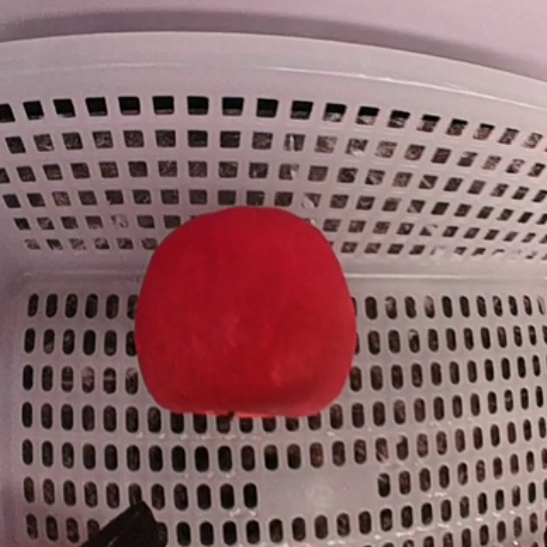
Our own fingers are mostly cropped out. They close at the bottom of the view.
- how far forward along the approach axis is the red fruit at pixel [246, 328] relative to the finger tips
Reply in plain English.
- 5.0 centimetres ahead.
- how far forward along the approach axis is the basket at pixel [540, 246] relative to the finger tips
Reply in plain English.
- 14.7 centimetres ahead.
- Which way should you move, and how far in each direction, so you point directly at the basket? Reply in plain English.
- 9.2 centimetres to the right and 1.1 centimetres up to line up with the basket.
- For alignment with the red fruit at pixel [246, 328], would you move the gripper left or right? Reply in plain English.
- My answer: left.
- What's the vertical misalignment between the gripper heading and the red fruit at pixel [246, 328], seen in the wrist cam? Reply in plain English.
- Move 2.2 centimetres up.
